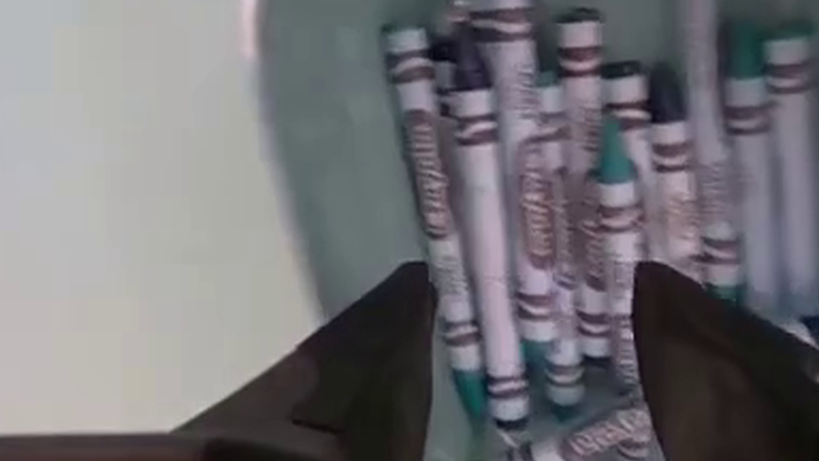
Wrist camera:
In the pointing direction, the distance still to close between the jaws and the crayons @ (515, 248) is 3.1 cm.
